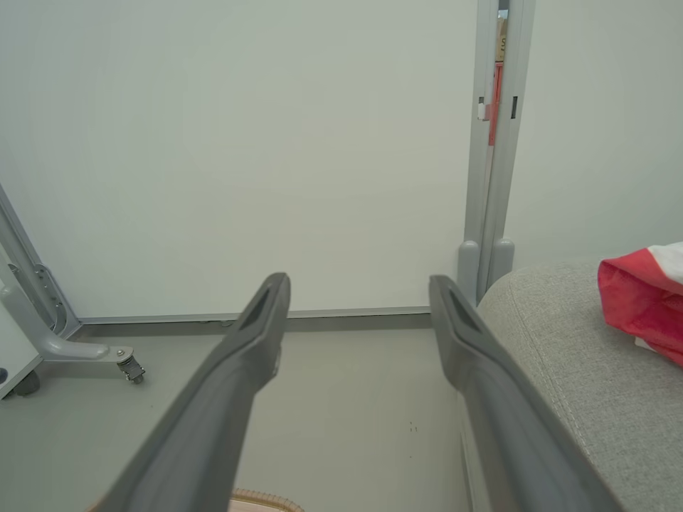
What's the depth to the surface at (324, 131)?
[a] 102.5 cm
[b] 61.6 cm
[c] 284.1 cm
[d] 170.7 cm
b
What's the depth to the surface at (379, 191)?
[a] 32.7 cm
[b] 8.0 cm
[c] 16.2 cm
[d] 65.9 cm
d
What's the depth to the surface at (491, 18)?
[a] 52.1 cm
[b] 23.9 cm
a
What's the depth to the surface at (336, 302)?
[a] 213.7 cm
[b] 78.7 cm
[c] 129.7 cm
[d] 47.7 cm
b
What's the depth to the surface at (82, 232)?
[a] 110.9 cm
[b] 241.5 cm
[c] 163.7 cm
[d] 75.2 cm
d
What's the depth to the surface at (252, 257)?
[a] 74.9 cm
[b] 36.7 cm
a
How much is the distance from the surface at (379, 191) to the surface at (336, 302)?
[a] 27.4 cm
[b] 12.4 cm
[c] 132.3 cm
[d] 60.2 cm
a
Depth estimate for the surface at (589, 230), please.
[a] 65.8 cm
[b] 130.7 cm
a
